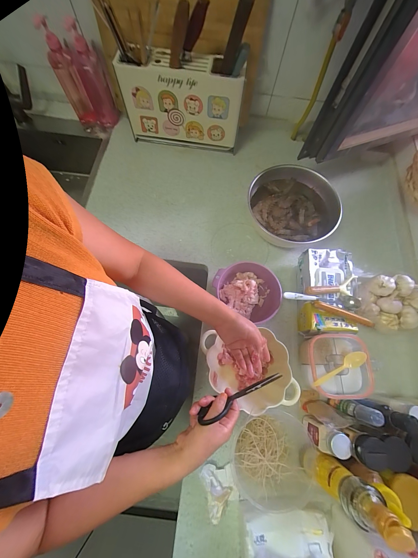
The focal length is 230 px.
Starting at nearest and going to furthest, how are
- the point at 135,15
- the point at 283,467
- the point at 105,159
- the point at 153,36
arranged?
the point at 283,467 → the point at 135,15 → the point at 153,36 → the point at 105,159

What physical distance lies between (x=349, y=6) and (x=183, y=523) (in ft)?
3.880

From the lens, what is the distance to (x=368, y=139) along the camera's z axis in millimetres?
625

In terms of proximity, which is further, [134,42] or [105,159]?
[105,159]

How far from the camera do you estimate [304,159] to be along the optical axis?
2.207 ft

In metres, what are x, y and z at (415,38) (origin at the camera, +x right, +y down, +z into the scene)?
(0.369, -0.429, 0.404)

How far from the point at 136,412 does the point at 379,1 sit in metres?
0.790

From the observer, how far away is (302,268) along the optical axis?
0.618 meters

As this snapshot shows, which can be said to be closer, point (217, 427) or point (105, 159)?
point (217, 427)

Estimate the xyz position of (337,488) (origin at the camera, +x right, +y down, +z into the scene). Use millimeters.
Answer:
(222, 361, 390)

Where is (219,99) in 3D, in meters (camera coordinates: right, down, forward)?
(0.030, -0.500, 0.631)

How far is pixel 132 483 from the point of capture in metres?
0.322

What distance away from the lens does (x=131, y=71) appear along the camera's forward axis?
0.595 metres

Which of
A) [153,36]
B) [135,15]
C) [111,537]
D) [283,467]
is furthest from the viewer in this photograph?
[111,537]

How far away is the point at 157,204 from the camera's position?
73.4 cm

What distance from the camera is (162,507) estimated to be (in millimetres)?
1110

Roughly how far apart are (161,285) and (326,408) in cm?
46.4

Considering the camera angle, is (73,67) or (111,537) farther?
(111,537)

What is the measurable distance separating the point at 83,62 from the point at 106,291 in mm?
804

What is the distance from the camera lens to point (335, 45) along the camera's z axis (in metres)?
0.556

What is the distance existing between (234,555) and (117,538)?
0.784 metres

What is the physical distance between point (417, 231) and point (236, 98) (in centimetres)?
64.7

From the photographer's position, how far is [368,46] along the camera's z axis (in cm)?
42.1
